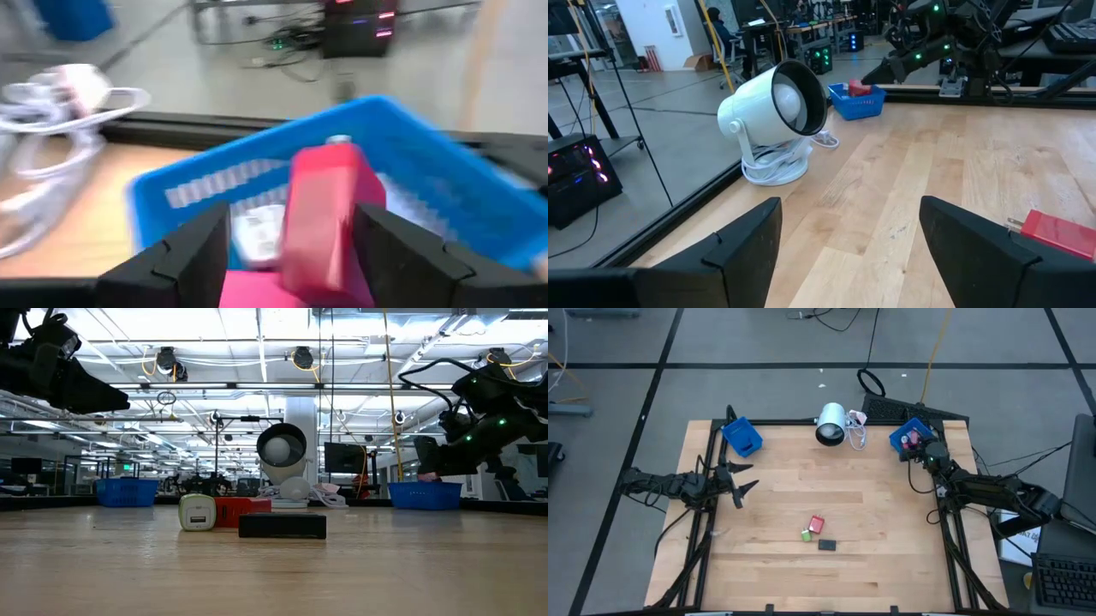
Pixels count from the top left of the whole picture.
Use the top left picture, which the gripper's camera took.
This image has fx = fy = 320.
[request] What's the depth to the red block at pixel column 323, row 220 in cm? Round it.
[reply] The depth is 11 centimetres.
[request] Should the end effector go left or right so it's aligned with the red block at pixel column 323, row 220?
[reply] Hmm, right.
